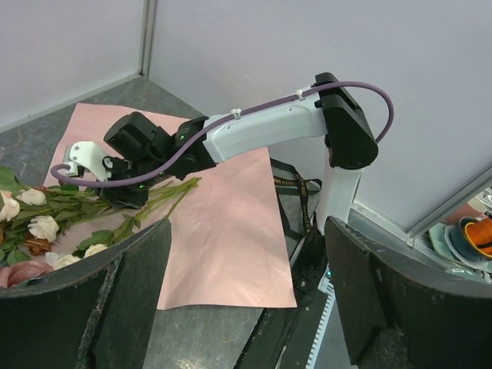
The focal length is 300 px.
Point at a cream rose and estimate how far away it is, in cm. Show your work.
Position in the image: (43, 227)
Endpoints: (31, 223), (57, 231)
Size in pixels = √((57 − 31)² + (231 − 223)²) = 27 px
Actual size ≈ 4.4 cm
Depth = focal length × actual size ÷ size in pixels = 300 × 4.4 ÷ 27 = 48.9 cm
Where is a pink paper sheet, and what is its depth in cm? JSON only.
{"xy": [229, 259], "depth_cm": 64.8}
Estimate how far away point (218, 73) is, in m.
0.918
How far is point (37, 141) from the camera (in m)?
0.692
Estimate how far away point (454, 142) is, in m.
0.733
